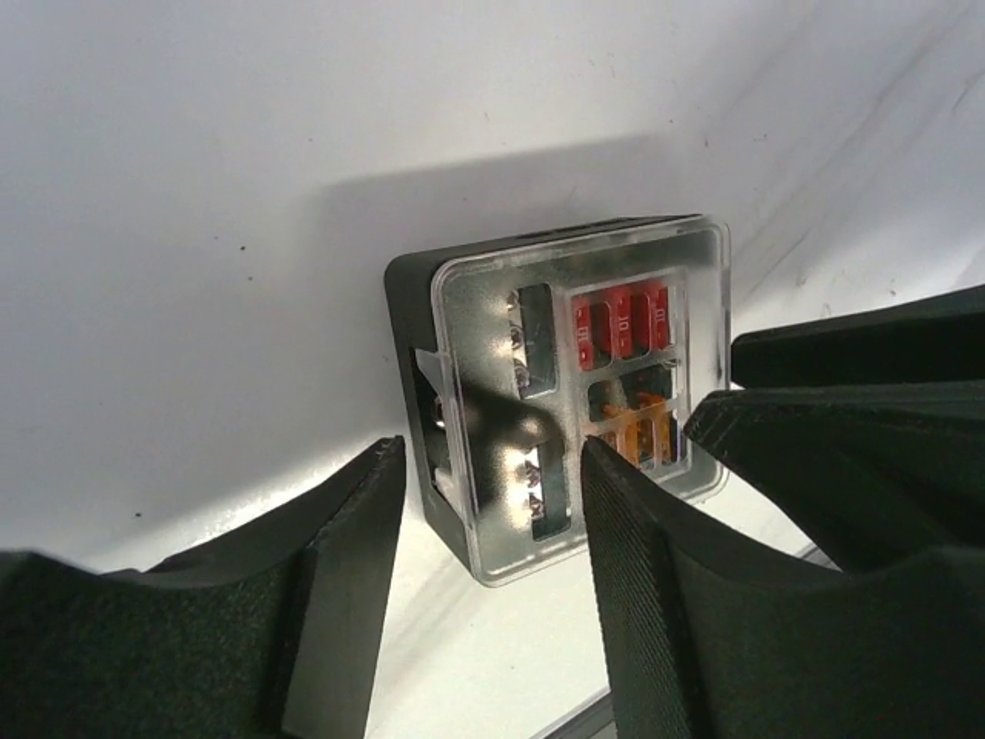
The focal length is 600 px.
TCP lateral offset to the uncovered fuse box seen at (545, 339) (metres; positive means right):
0.019
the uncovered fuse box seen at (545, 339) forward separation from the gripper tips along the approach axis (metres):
0.018
